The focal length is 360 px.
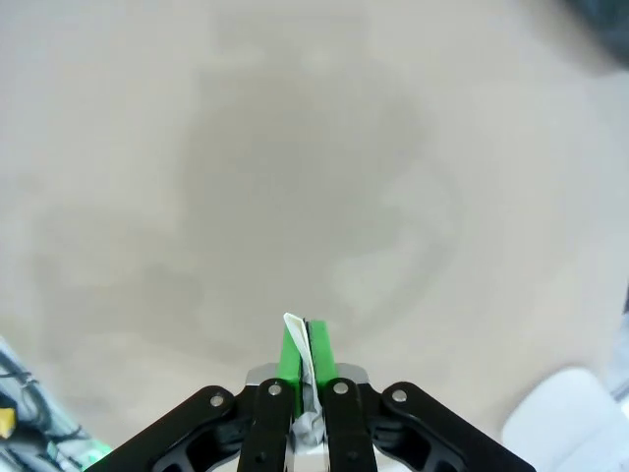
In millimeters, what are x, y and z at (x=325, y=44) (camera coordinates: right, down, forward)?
(6, -106, 167)

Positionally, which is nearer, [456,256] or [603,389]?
[456,256]

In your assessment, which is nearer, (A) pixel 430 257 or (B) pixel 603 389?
(A) pixel 430 257

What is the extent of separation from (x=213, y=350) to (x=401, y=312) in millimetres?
139

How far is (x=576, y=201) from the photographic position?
22.5 cm

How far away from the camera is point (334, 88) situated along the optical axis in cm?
17.8

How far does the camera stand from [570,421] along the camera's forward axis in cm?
25.8

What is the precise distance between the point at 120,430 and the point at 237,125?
304mm

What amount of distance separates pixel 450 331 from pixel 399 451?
0.190 m

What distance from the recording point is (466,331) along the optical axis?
0.266 meters

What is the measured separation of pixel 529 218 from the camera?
227mm

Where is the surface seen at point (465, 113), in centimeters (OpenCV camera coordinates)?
(9.0, -7.9, 19.0)

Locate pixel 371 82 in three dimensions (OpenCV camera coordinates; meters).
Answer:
(0.031, -0.089, 0.178)

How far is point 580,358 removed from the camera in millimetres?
315

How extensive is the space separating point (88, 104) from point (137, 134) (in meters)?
0.037

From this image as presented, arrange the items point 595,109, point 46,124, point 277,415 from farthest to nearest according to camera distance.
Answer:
point 595,109
point 46,124
point 277,415

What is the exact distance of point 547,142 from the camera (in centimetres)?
20.2

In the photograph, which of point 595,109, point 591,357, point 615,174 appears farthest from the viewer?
point 591,357

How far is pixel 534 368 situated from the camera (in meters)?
0.304

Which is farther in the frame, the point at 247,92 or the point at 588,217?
the point at 588,217

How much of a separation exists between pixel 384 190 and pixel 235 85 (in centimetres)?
10.4

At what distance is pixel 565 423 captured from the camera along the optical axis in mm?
261

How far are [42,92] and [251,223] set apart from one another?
0.519 feet
